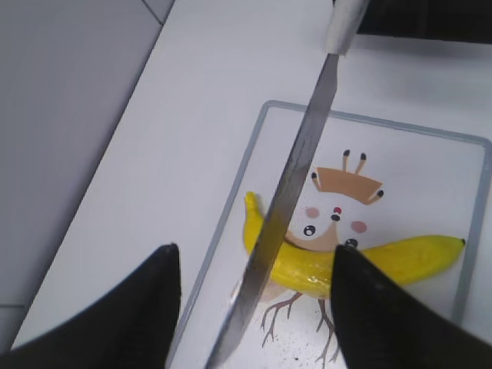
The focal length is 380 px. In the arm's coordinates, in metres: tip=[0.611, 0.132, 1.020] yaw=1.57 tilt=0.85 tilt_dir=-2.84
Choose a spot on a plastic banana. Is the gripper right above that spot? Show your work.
Plastic banana: pixel (407, 259)
Spot straight below the gripper: (340, 323)
Error right in the picture ≈ 0.059 m
Error up in the picture ≈ 0.044 m
Picture right, in the arm's axes = (cos(yaw), sin(yaw)) = (cos(1.57), sin(1.57)) = (0.001, 1.000)
Picture up, in the arm's axes = (-sin(yaw), cos(yaw)) = (-1.000, 0.001)
Move = error right · picture right + error up · picture up = 0.059 · (0.001, 1.000) + 0.044 · (-1.000, 0.001) = (-0.044, 0.059) m
Goal = tip + move = (0.611, 0.132) + (-0.044, 0.059) = (0.567, 0.191) m
Distance to move = √((-0.044)² + 0.059²) = 0.074 m
Lined up (within 0.02 m)? 0.074 ≥ 0.02, so no
